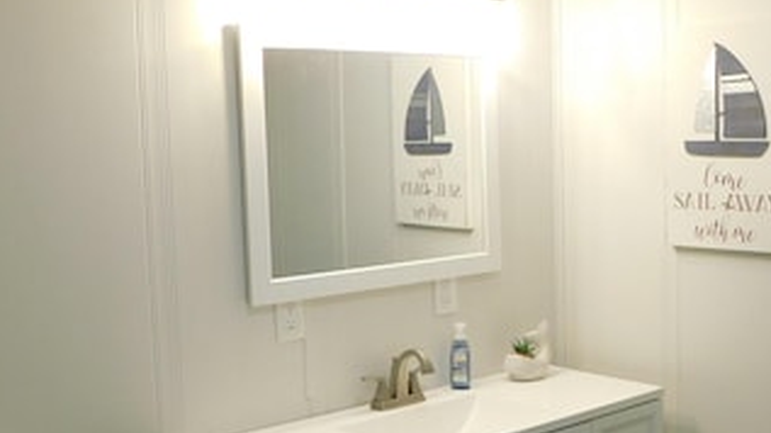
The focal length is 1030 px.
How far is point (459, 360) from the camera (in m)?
3.148
